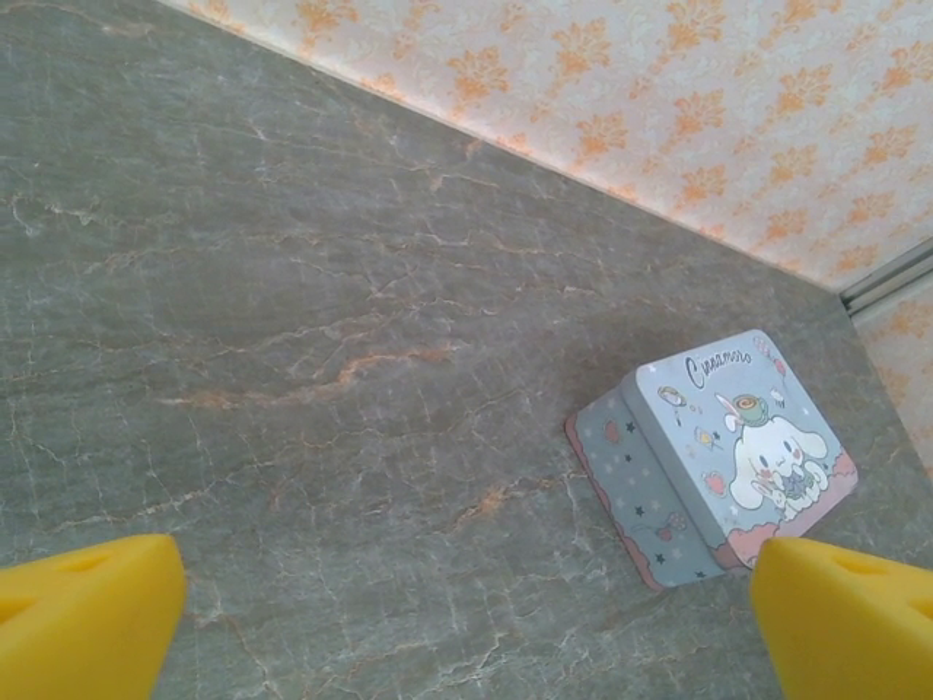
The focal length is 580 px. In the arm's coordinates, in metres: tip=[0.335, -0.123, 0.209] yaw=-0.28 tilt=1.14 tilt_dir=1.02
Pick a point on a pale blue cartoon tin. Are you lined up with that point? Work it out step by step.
Pale blue cartoon tin: at (710, 455)
Going straight down, the gripper lands at: (231, 677)
Offset right in the picture ~ 0.229 m
Offset up in the picture ~ 0.118 m
Picture right, in the arm's axes = (cos(yaw), sin(yaw)) = (cos(-0.28), sin(-0.28)) = (0.961, -0.276)
Picture up, in the arm's axes = (-sin(yaw), cos(yaw)) = (0.276, 0.961)
Move = offset right * picture right + offset up * picture up = 0.229 * (0.961, -0.276) + 0.118 * (0.276, 0.961) = (0.253, 0.050) m
Target = tip + move = (0.335, -0.123) + (0.253, 0.050) = (0.588, -0.073) m
Distance to move = sqrt(0.253**2 + 0.050**2) = 0.258 m
Lined up (within 0.02 m)? 0.258 >= 0.02, so no
